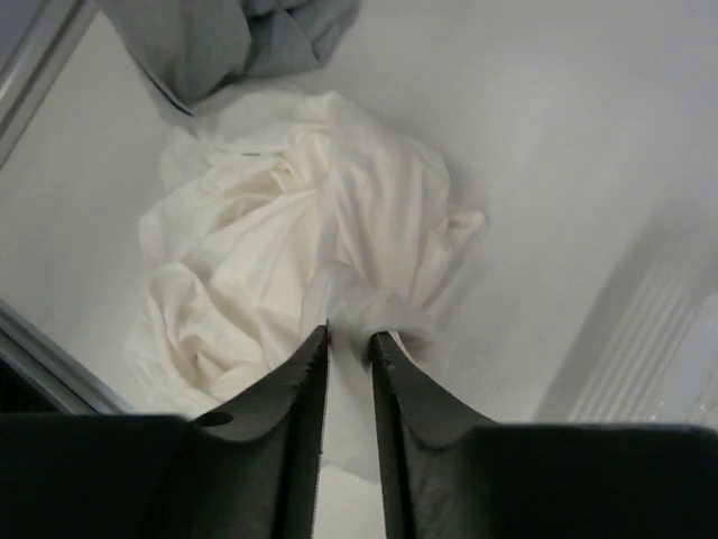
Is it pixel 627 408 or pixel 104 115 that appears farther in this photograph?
pixel 104 115

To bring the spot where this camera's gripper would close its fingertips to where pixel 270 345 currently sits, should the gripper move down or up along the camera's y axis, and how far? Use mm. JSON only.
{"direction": "down", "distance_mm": 35}

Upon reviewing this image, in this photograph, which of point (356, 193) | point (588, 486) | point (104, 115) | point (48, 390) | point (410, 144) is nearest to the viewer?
point (588, 486)

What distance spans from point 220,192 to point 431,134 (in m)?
0.20

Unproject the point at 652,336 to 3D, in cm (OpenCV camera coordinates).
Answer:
(21.8, 4.7, 32.3)

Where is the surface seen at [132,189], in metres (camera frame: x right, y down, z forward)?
(-0.241, -0.090, 0.465)

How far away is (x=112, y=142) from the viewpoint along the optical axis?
19.05 inches

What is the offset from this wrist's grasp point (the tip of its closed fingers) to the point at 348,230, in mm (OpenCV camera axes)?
(-4, -50, 165)

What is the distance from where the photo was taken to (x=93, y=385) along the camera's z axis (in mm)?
436

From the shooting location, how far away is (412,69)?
0.41 m

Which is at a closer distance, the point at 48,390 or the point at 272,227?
the point at 272,227

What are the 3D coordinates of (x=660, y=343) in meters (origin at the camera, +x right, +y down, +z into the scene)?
(0.222, 0.051, 0.320)

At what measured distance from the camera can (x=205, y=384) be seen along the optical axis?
35.4 cm

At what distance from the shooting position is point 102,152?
48.5cm

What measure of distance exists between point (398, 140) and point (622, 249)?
193mm

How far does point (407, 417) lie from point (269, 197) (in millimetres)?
332

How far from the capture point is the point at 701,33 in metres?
0.35

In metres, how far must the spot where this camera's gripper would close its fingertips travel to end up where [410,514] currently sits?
0.09

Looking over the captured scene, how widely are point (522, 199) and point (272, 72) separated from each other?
269 mm

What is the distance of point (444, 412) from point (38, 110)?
2.090ft

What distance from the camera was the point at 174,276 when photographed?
1.230 ft

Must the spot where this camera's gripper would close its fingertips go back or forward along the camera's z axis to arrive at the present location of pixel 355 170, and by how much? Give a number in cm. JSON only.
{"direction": "forward", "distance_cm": 16.6}

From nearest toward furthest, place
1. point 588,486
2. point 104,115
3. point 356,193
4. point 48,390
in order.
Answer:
1. point 588,486
2. point 356,193
3. point 48,390
4. point 104,115

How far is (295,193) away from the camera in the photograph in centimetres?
35.2

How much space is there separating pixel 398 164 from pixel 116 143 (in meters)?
0.34

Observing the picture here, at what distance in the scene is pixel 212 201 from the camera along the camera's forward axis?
40.1 centimetres

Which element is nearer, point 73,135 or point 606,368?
point 606,368
